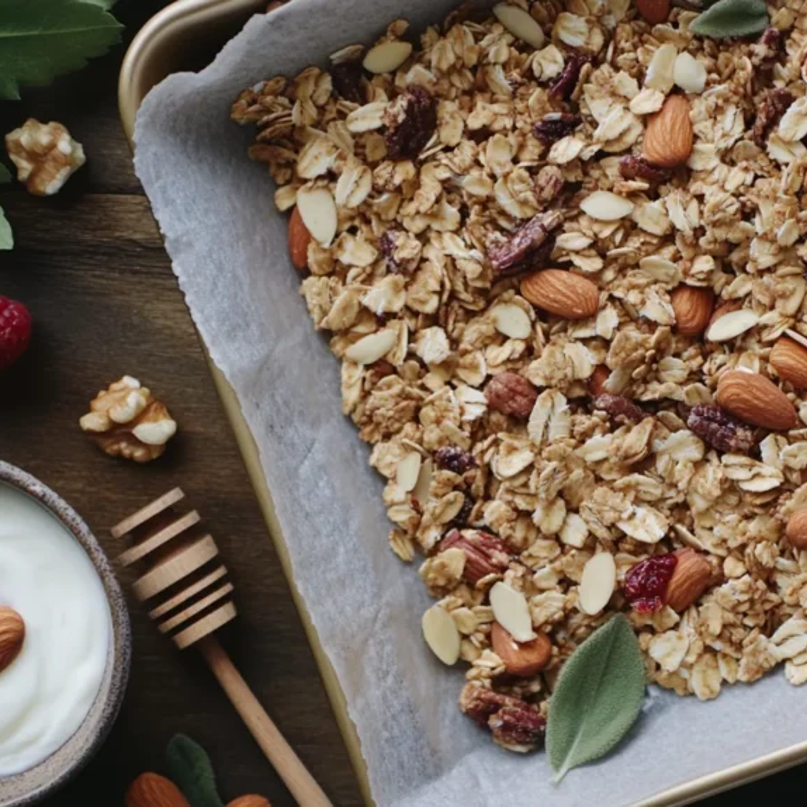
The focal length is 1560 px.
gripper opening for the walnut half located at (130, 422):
1.9cm
